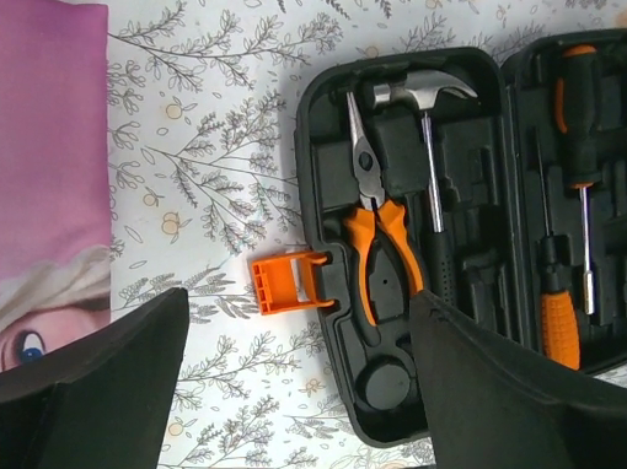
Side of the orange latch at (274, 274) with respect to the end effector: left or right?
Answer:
I'd say left.
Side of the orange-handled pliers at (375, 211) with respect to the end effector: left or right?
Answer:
I'd say right.
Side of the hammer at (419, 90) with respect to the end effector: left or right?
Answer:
I'd say right.
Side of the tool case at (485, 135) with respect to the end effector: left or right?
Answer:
I'd say right.
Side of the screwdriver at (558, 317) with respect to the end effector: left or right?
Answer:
I'd say right.
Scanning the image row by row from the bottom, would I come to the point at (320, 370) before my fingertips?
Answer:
Yes.
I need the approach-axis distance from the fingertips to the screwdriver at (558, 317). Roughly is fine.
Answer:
Close to 0.10 meters.
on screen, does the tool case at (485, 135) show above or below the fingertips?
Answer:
In the shot, the tool case at (485, 135) is above the fingertips.
